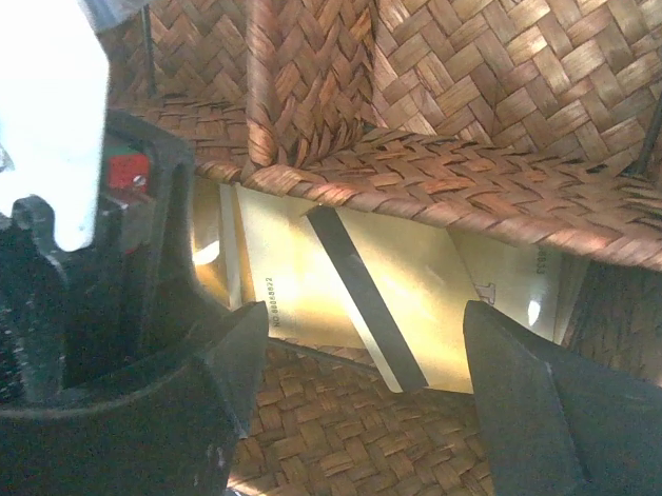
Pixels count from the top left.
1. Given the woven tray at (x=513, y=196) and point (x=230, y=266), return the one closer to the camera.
The woven tray at (x=513, y=196).
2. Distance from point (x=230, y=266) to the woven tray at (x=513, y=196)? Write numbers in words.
One hundred thirty-three millimetres.
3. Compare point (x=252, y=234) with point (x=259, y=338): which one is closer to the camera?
Point (x=259, y=338).
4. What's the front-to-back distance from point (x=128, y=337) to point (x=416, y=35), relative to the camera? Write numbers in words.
Fifty-six millimetres.
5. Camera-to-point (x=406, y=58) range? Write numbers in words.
One hundred fifty-six millimetres.
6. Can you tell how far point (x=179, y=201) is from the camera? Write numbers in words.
One hundred two millimetres.
